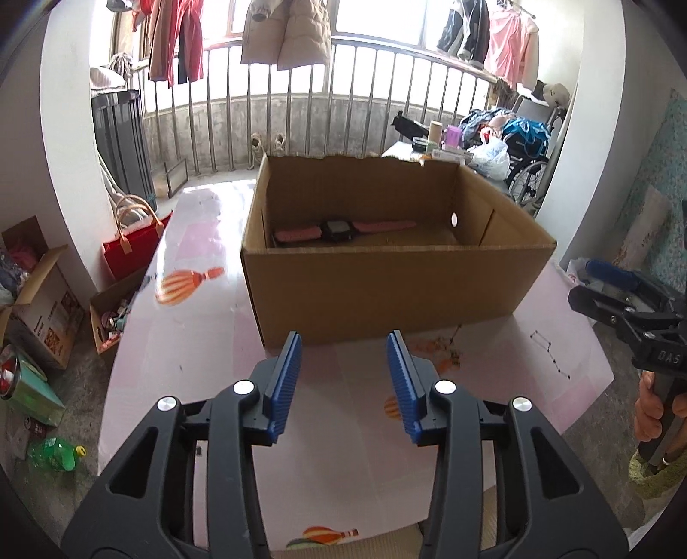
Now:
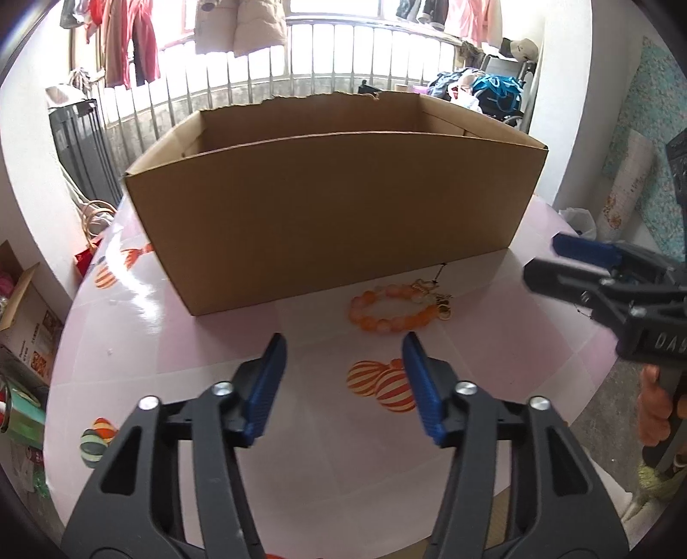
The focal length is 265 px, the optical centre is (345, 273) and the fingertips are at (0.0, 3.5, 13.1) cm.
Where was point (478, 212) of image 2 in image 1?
[492, 293]
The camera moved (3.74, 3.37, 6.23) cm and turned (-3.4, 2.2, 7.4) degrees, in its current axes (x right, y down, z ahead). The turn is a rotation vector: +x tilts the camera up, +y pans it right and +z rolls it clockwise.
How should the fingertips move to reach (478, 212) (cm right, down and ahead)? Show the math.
In image 1: (492, 293)
Lens distortion: too large to triangulate
Estimated depth ≈ 18.2 cm
Right of the camera ≈ 10.3 cm
Down from the camera ≈ -4.7 cm
Offset = (right, down, depth) - fingertips = (10.3, -4.7, 18.2) - (0.0, 3.5, 13.1) = (10.3, -8.2, 5.1) cm
Between the fingers? no
